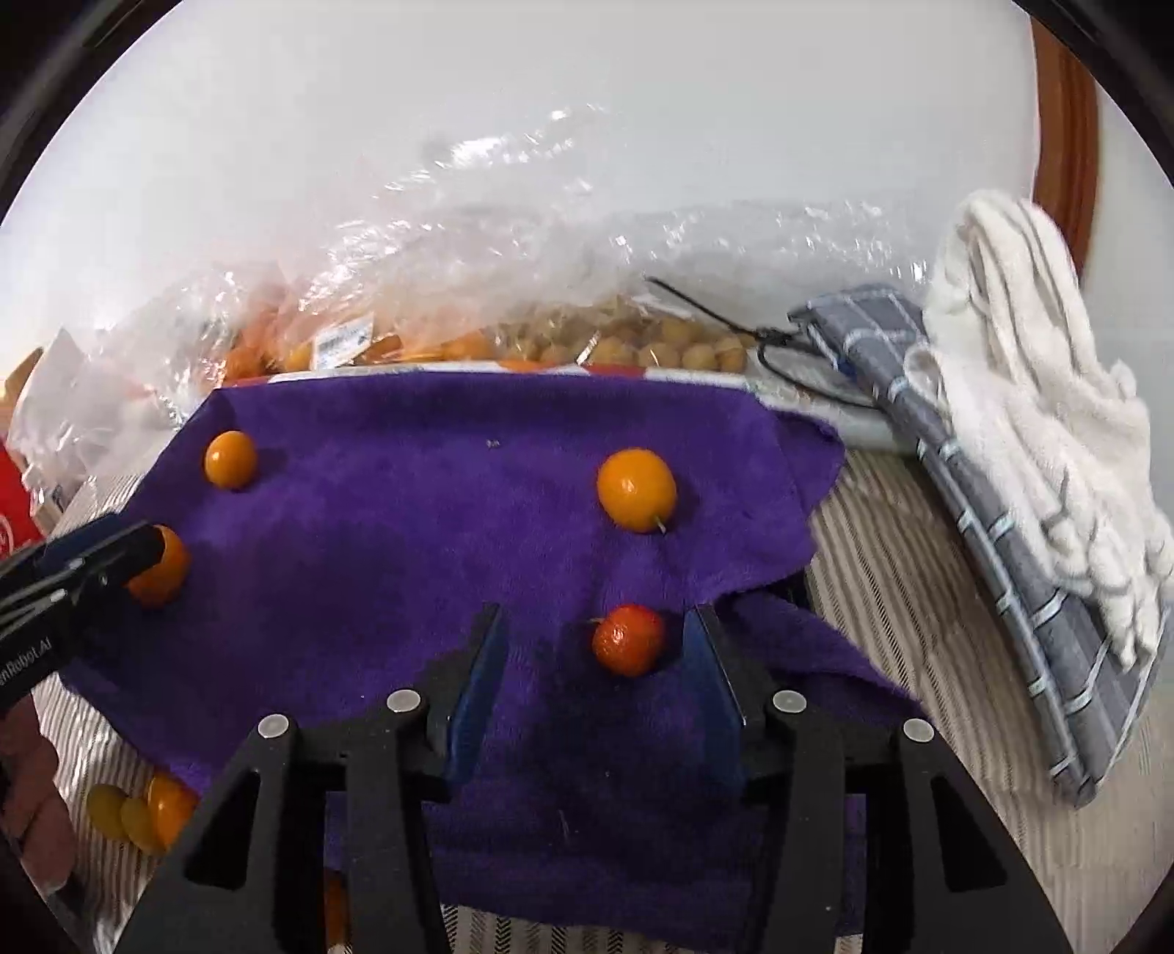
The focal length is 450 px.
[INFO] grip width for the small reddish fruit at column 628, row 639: 0.8 inches
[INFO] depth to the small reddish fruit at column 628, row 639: 5.1 inches
